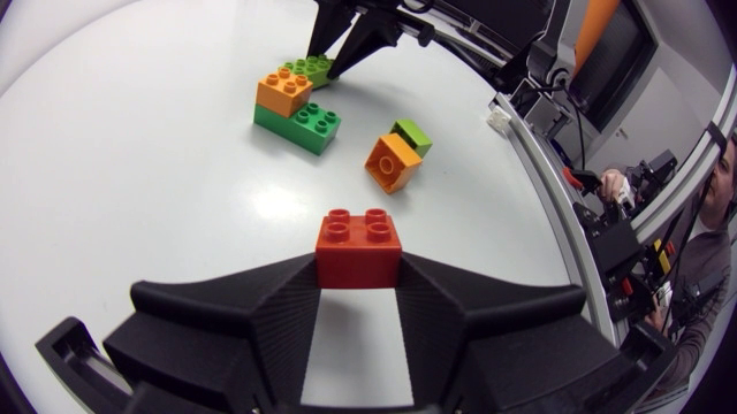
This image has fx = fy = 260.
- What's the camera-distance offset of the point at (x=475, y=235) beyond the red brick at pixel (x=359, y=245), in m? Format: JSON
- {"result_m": 0.102}
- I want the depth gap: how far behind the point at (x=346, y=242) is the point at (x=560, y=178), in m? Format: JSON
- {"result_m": 0.167}
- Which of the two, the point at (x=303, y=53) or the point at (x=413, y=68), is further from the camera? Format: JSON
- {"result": "point at (x=413, y=68)"}
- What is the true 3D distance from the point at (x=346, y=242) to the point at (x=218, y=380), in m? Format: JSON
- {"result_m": 0.077}
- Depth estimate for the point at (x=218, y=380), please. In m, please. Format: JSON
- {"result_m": 0.028}
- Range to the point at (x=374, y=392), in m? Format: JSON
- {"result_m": 0.103}
